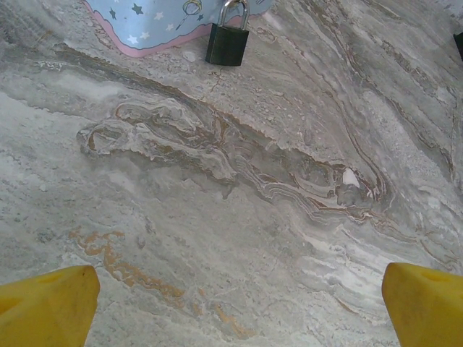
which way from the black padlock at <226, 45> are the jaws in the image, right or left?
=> right
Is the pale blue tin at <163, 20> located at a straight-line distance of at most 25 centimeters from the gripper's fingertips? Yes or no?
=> yes
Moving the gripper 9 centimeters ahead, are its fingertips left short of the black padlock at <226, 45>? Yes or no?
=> yes
